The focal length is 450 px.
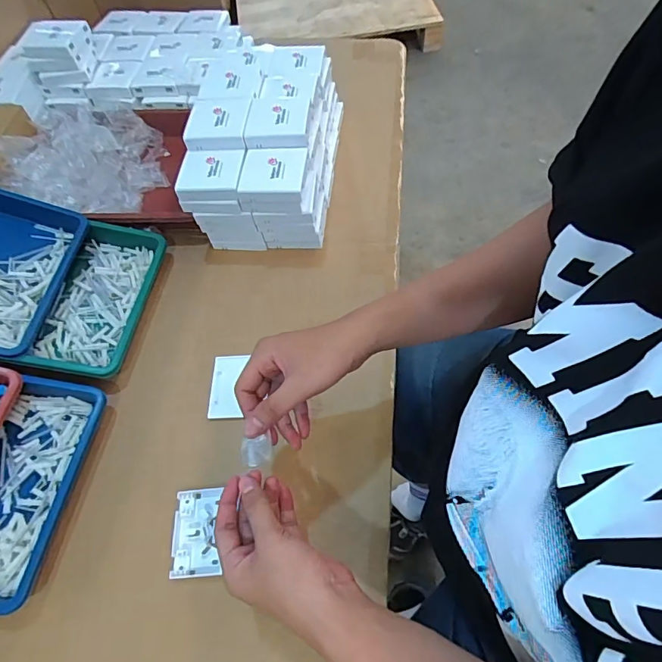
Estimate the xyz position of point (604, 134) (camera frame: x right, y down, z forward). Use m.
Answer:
(0.164, -0.118, 0.270)

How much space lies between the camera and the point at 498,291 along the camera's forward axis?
0.407 meters

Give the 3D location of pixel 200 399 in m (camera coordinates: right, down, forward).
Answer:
(-0.171, 0.089, 0.585)

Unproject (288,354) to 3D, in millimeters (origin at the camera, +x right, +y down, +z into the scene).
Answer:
(-39, 21, 409)

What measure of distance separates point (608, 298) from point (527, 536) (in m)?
0.149

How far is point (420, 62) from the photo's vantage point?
213.9 centimetres

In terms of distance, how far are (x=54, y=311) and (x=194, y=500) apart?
0.335m

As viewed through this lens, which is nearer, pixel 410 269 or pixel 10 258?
pixel 10 258

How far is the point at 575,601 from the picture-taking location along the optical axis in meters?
0.237

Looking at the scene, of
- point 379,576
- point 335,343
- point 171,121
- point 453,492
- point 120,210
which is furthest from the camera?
point 171,121

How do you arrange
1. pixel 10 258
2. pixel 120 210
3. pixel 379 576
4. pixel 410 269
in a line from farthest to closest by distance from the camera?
pixel 410 269 → pixel 120 210 → pixel 10 258 → pixel 379 576

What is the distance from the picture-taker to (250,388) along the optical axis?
424 millimetres

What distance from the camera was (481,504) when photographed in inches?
13.71

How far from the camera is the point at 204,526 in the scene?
19.06 inches

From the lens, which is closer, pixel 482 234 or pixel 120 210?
pixel 120 210

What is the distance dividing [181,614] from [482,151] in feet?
6.178

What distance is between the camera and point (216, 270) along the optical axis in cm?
67.8

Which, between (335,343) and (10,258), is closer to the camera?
(335,343)

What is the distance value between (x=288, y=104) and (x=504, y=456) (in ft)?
1.775

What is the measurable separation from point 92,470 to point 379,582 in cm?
34.7

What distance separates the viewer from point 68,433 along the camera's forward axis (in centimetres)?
53.9

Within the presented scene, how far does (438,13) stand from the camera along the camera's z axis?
218.7 centimetres

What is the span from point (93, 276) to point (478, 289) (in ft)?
1.752
